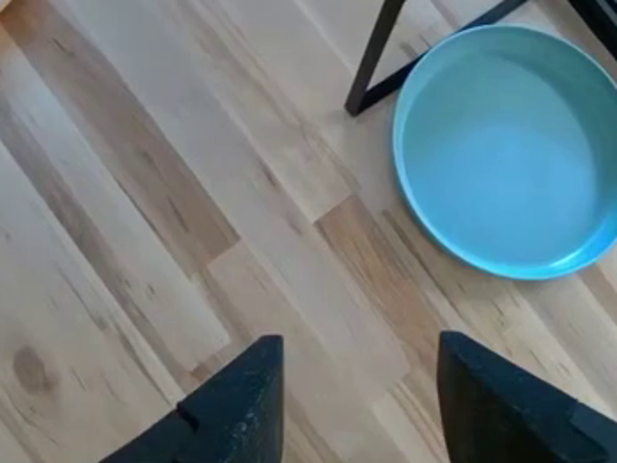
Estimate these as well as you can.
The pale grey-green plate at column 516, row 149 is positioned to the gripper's right.
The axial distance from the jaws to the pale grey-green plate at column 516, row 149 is 327 mm.
